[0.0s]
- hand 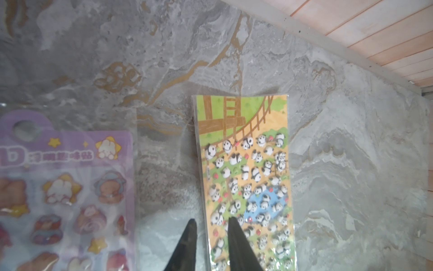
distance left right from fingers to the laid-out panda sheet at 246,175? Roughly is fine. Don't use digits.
three centimetres right

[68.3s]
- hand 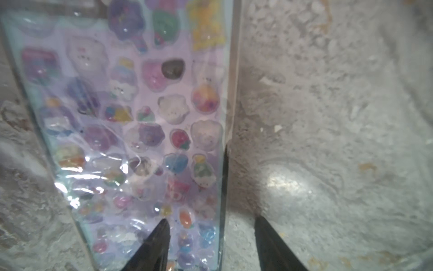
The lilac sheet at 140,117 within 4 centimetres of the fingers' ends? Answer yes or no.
no

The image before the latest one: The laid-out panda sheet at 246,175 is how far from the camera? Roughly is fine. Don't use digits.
thirteen centimetres

